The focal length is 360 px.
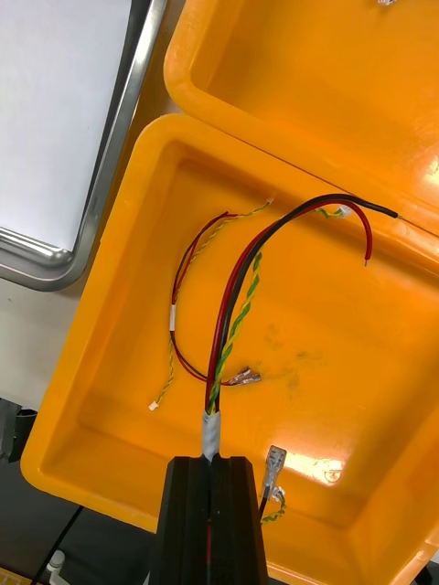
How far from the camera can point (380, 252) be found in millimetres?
296

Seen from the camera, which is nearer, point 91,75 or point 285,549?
point 91,75

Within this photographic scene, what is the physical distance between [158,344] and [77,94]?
0.210m

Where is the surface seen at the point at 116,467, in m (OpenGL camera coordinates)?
(-0.086, -0.158, -0.324)

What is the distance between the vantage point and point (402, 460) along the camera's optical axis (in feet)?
1.133

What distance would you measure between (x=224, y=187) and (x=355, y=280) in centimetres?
13.3

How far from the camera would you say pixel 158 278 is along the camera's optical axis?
307mm

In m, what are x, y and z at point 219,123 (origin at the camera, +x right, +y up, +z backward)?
(0.004, 0.100, -0.213)

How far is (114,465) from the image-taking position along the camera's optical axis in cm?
32.5

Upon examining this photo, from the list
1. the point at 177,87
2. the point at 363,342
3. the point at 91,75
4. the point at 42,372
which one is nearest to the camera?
the point at 177,87

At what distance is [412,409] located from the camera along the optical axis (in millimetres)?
334

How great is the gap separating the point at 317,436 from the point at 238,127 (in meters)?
0.283

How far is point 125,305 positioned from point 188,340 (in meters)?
0.063

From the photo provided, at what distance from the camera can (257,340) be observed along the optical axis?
1.047ft

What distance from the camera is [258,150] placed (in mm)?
217

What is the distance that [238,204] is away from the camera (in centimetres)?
28.9

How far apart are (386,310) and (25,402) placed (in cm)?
34.7

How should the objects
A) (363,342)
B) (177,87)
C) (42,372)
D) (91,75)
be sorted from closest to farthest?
(177,87)
(91,75)
(363,342)
(42,372)

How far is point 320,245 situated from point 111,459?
0.874ft

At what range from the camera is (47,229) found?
0.979ft

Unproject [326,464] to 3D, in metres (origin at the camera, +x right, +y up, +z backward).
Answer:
(0.113, -0.170, -0.353)

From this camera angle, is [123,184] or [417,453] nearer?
[123,184]
